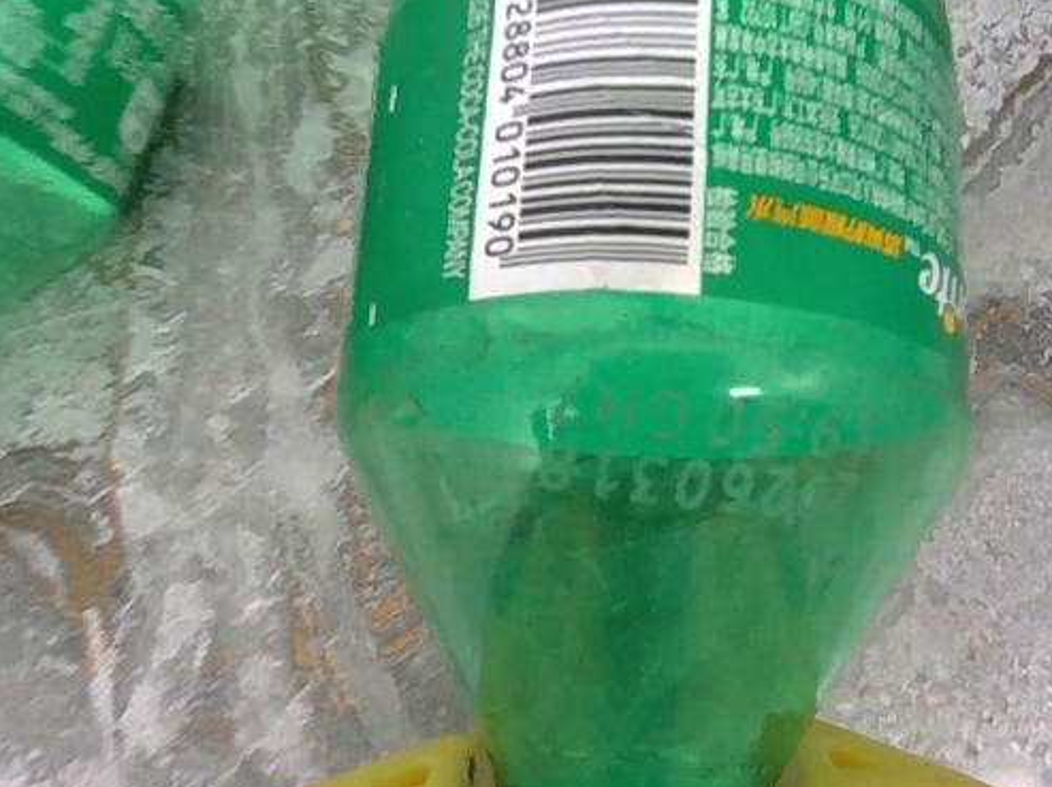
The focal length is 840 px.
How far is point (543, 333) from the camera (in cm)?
6.0
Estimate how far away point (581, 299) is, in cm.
6.0
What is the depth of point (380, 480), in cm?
7.1
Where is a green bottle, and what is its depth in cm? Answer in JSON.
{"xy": [654, 374], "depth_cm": 5.9}
